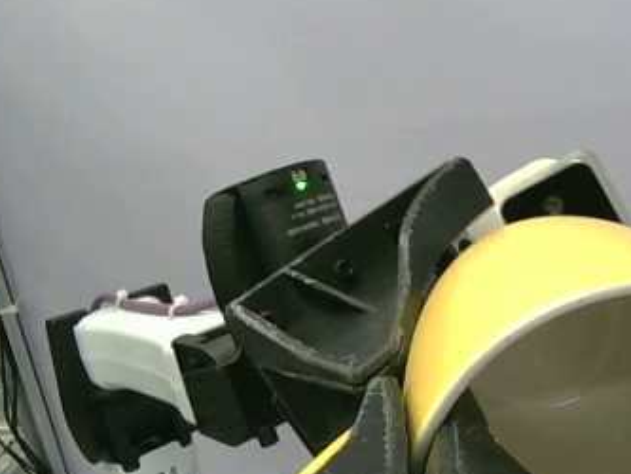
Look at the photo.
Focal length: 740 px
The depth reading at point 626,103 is 0.777 m.
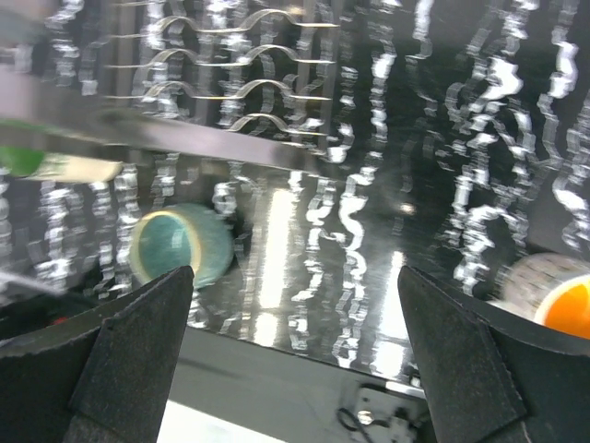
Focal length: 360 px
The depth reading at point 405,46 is 0.397 m.
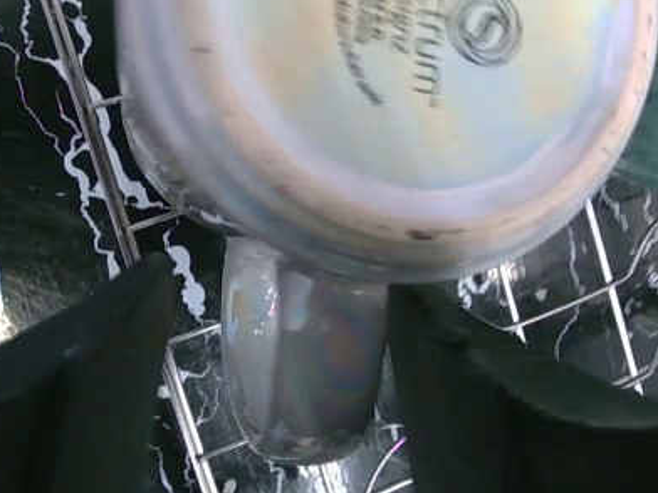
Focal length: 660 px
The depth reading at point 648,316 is 0.313 m.
